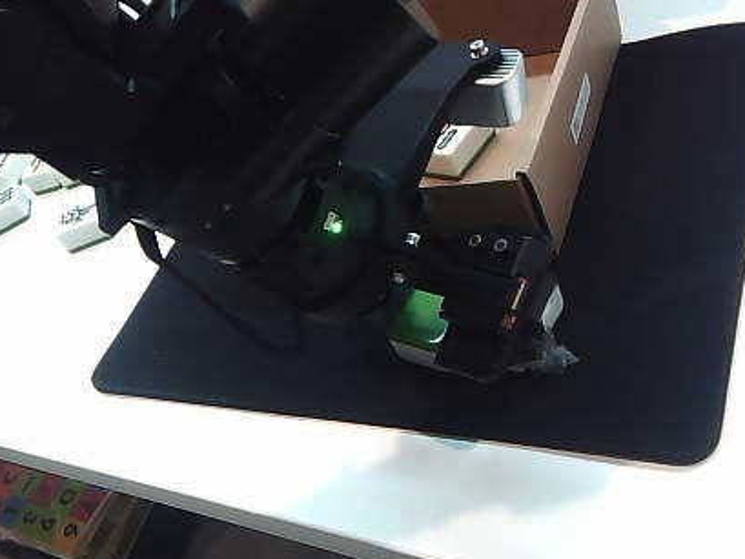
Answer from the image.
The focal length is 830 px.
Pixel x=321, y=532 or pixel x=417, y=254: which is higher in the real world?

pixel x=417, y=254

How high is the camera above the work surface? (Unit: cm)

31.7 centimeters

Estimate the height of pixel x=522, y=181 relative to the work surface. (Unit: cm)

5.9 centimeters

